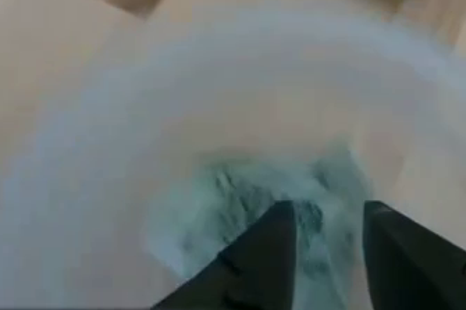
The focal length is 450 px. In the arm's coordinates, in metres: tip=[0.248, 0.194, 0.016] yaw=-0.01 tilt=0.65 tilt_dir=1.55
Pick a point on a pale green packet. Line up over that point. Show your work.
Pale green packet: at (239, 216)
Where the gripper would land: (321, 227)
Error right in the picture: about -0.024 m
Error up in the picture: about 0.003 m
Picture right, in the arm's axes = (cos(yaw), sin(yaw)) = (cos(-0.01), sin(-0.01)) = (1.000, -0.010)
Picture up, in the arm's axes = (-sin(yaw), cos(yaw)) = (0.010, 1.000)
Move = error right * picture right + error up * picture up = -0.024 * (1.000, -0.010) + 0.003 * (0.010, 1.000) = (-0.024, 0.003) m
Goal = tip + move = (0.248, 0.194) + (-0.024, 0.003) = (0.224, 0.197) m
Length of the move = sqrt((-0.024)^2 + 0.003^2) = 0.024 m
Lined up before the move (within 0.02 m)? 0.024 >= 0.02, so no
